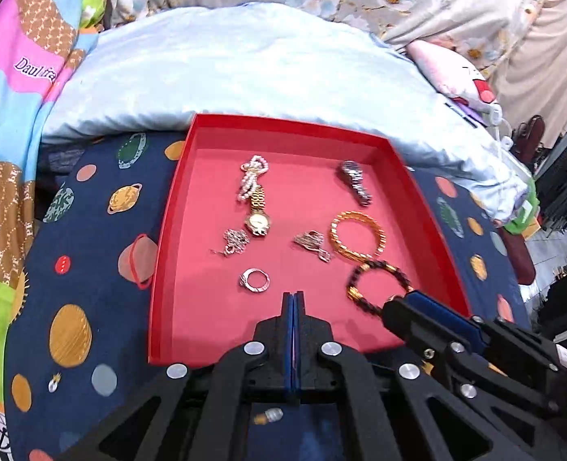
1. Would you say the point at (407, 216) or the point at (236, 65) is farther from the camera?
the point at (236, 65)
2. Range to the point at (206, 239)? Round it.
around 21 cm
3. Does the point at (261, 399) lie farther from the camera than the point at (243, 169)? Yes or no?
no
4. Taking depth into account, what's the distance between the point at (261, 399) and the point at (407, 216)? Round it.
around 25 cm
